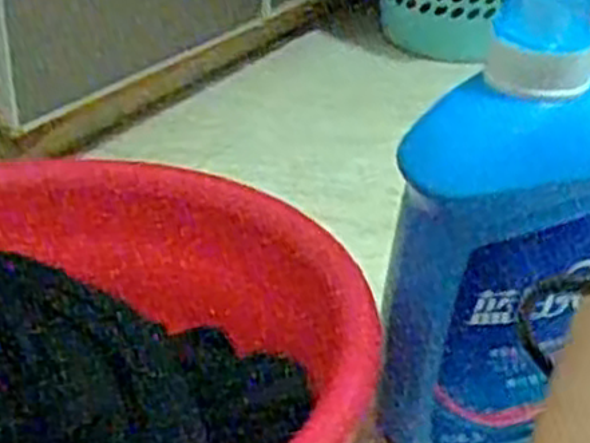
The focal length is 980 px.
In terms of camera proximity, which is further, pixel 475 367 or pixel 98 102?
pixel 98 102

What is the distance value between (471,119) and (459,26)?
609 millimetres

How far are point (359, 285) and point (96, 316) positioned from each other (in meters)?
0.152

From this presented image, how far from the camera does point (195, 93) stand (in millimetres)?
1031

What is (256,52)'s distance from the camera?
113.5 centimetres

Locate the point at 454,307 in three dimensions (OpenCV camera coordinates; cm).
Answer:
(8.9, 4.8, 54.1)

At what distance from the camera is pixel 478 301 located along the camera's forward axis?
0.542 meters

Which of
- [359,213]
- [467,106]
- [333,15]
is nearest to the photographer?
[467,106]

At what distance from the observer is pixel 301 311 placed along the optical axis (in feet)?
1.943

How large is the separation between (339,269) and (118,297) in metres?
0.128

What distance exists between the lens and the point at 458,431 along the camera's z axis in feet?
1.927

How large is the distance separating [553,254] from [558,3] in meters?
0.140

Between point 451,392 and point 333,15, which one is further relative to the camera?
point 333,15

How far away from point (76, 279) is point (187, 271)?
0.061m

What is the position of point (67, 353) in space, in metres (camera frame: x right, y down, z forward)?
(-0.127, 0.075, 0.574)

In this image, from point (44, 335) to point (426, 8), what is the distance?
675mm

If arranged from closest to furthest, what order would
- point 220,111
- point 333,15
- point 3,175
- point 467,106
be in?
1. point 467,106
2. point 3,175
3. point 220,111
4. point 333,15

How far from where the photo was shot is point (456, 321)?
0.547m

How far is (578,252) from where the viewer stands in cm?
54.3

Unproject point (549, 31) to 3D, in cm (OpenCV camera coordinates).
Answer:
(13.5, -10.1, 50.6)

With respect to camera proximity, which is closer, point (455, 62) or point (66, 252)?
point (66, 252)

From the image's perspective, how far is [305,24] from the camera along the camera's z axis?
1.174 meters

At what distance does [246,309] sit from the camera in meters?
0.592
